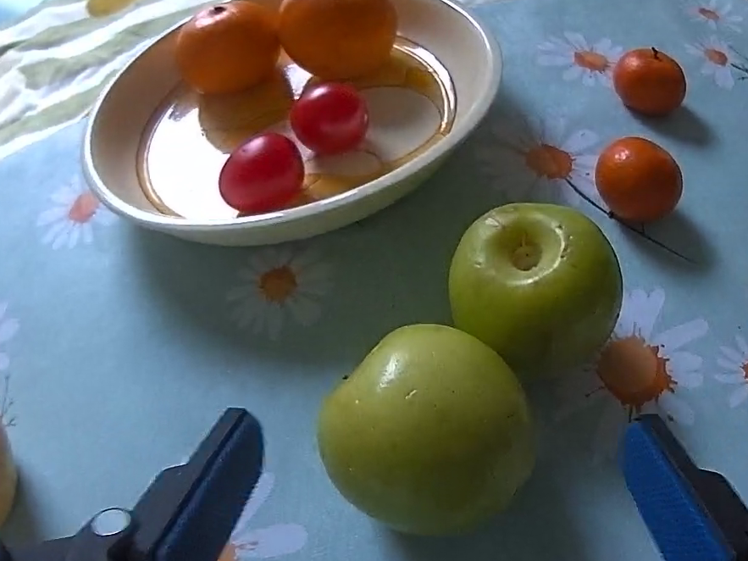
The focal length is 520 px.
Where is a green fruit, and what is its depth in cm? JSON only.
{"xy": [427, 437], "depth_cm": 11.1}
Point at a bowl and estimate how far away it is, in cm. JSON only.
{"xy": [158, 142], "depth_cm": 22.8}
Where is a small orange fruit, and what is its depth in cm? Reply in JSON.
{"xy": [639, 177], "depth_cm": 18.7}
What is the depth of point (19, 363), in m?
0.17
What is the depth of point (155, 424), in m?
0.16
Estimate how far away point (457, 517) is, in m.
0.12
